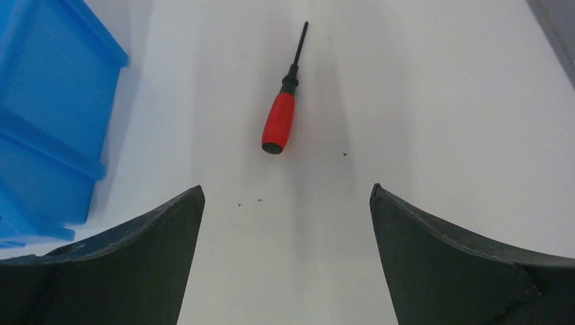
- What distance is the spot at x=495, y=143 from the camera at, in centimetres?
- 25.3 centimetres, roughly.
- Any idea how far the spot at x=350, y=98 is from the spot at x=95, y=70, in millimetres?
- It comes to 254 millimetres.
